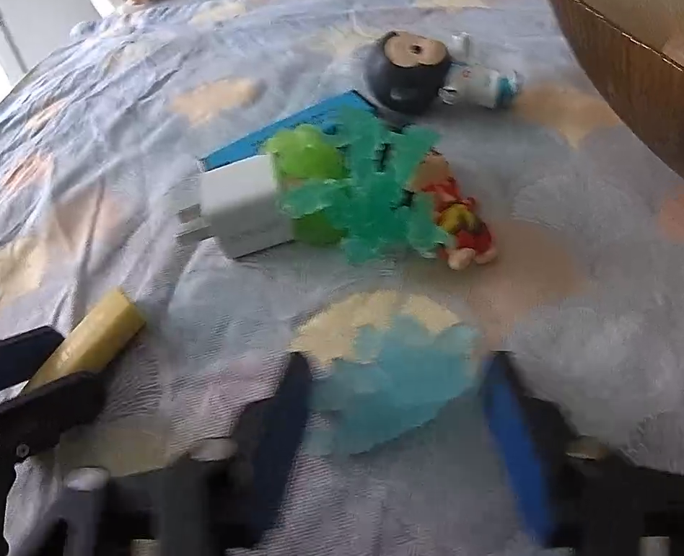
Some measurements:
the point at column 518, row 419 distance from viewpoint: 8.7 cm
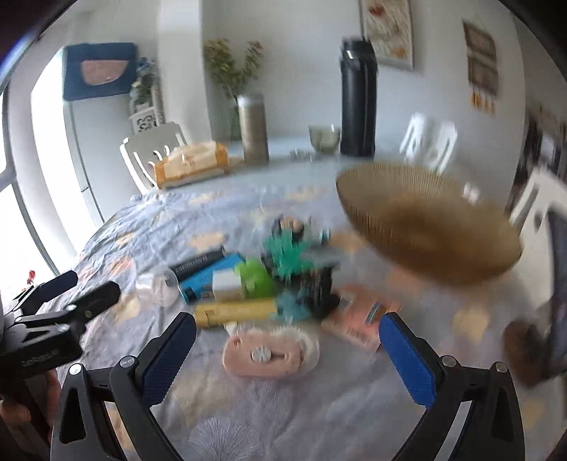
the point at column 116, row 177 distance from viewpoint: 84.5 cm
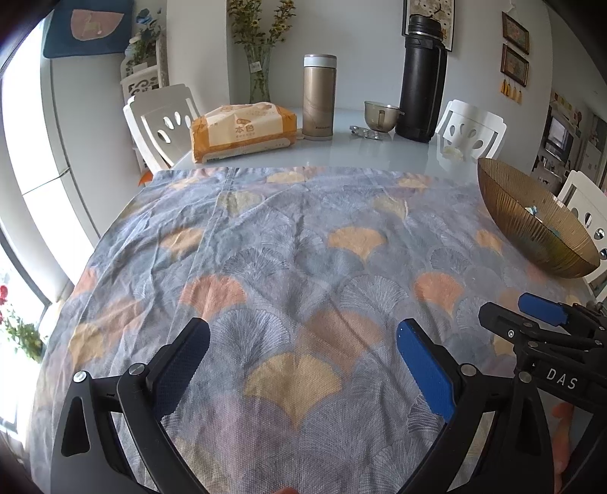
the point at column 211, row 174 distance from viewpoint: 31.9 cm
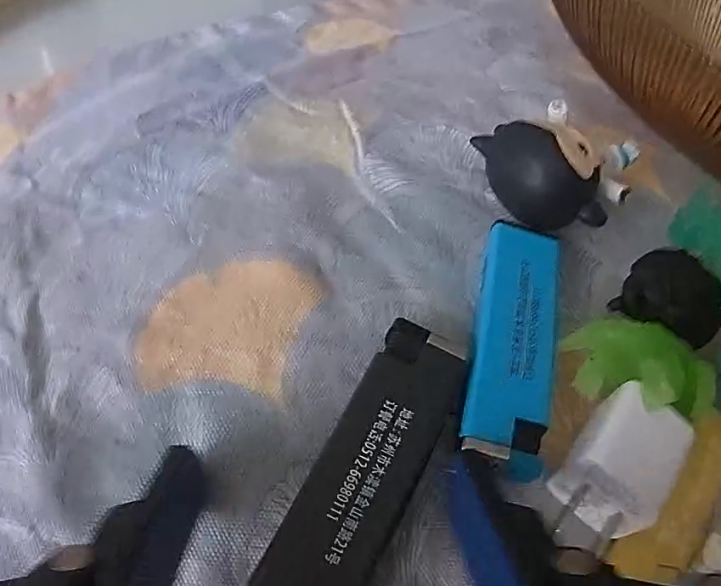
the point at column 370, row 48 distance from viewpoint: 24.1 cm
